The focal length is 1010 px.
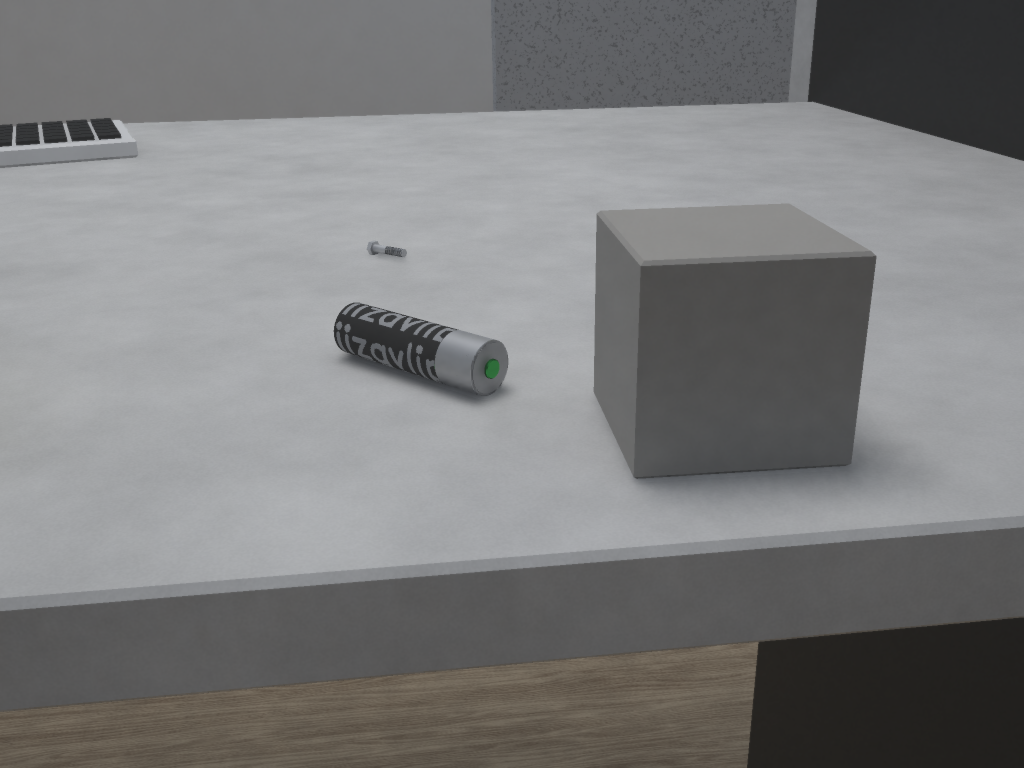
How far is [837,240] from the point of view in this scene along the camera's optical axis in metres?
0.260

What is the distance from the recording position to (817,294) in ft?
0.826

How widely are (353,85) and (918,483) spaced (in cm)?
388.6

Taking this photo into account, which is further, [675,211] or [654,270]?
[675,211]

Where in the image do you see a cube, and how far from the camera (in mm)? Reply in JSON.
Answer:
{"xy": [729, 338], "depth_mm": 254}

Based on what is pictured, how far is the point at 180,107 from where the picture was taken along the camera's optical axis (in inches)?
143.41

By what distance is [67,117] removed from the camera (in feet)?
11.449

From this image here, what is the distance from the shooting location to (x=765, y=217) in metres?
0.286

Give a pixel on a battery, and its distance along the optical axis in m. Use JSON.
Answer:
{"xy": [422, 348], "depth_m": 0.325}

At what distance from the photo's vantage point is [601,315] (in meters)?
0.300

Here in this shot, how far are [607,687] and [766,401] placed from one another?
146.5 centimetres

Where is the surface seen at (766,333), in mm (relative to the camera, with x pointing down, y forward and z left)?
(-13, 254, -64)

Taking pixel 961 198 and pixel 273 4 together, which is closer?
pixel 961 198

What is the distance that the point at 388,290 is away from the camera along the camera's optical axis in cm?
43.2

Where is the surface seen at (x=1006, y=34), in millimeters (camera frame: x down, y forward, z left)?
(-245, 708, -346)

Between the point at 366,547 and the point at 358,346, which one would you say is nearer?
the point at 366,547

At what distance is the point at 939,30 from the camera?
0.792 meters

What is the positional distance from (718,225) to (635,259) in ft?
0.132

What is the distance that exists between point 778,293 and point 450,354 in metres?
0.109
